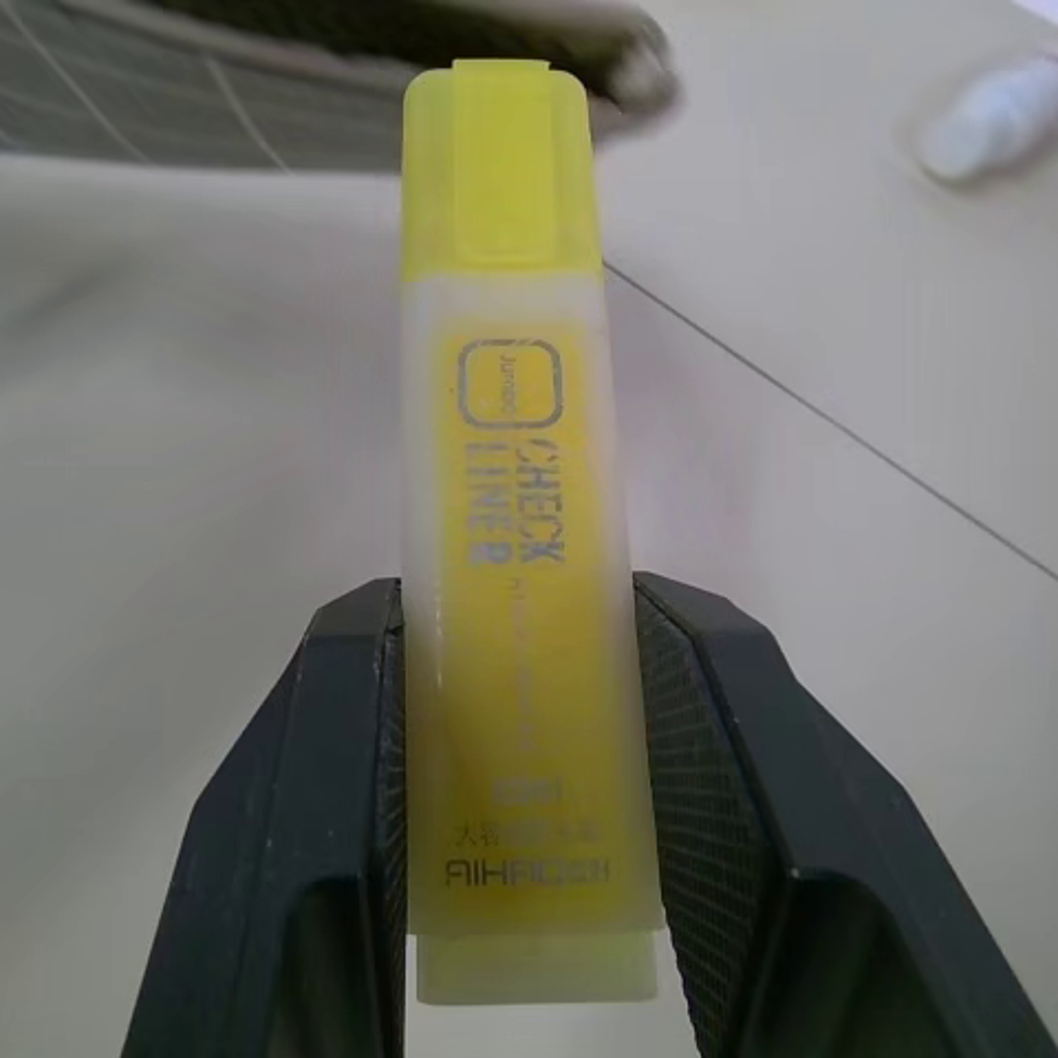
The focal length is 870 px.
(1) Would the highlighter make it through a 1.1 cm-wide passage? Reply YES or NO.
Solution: NO
